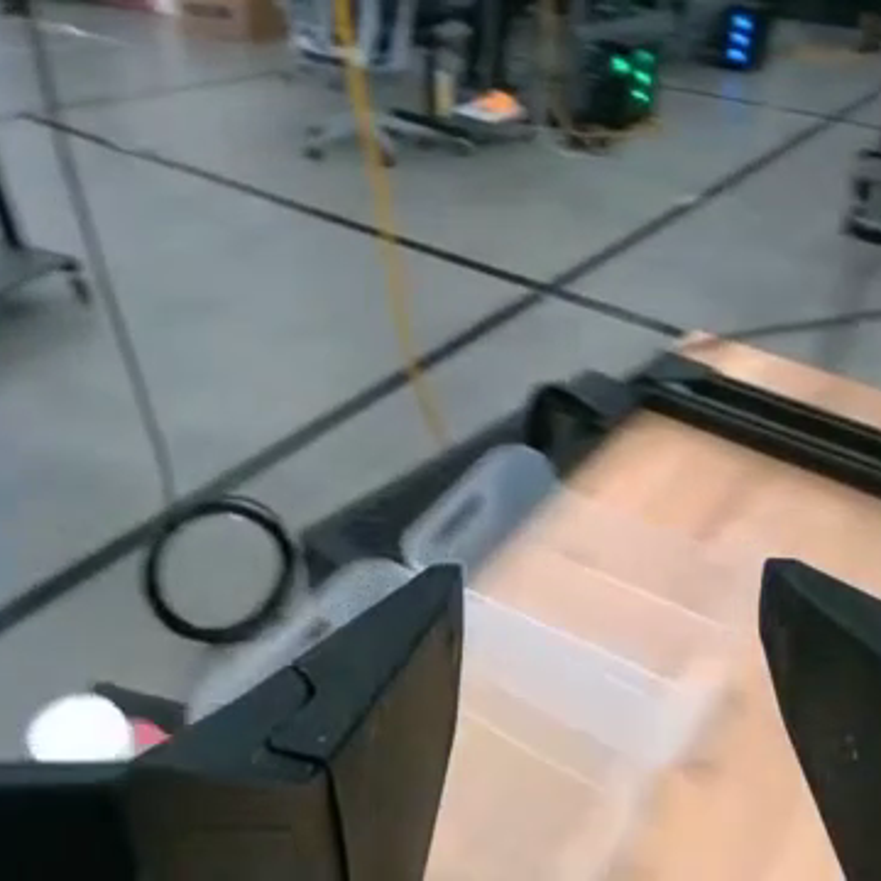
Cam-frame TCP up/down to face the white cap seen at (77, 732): Down
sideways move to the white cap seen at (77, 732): Left 16.0 cm
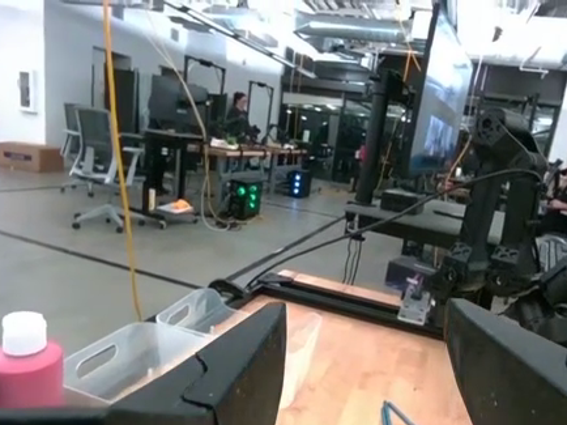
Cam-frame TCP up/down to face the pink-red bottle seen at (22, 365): Down
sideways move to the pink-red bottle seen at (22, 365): Left 23.3 cm
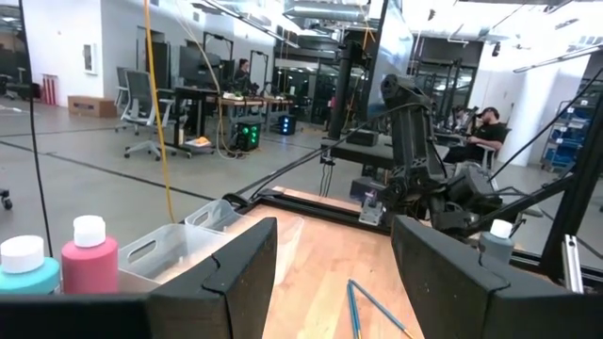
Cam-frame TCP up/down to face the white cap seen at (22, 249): Down
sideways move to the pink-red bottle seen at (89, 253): Left 23.1 cm
